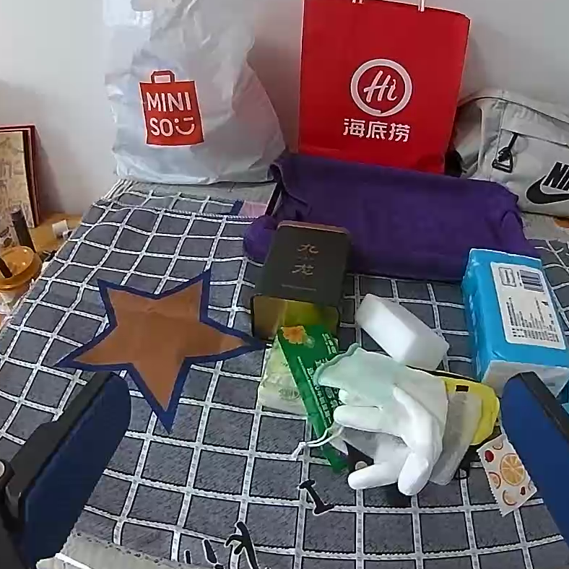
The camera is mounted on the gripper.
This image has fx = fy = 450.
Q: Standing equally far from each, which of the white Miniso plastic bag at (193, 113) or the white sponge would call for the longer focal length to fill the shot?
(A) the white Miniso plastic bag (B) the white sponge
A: B
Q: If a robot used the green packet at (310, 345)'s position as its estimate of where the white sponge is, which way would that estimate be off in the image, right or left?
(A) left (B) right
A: A
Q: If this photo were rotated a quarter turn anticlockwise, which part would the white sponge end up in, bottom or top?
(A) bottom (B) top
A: B
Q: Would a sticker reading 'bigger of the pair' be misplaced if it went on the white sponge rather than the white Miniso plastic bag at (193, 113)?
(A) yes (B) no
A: A
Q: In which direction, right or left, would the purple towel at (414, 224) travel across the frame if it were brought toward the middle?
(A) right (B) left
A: B
